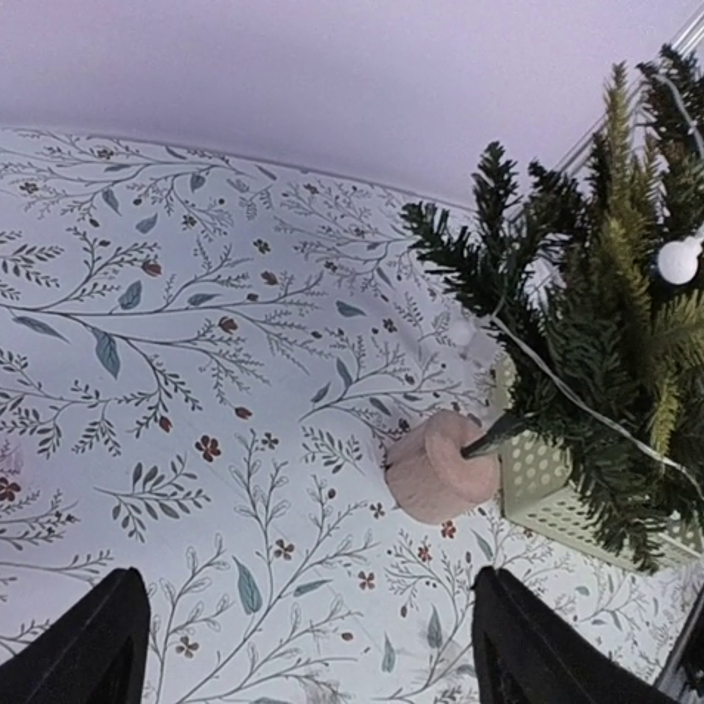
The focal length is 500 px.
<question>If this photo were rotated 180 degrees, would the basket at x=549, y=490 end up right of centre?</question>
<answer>no</answer>
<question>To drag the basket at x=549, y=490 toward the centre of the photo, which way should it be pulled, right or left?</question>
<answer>left</answer>
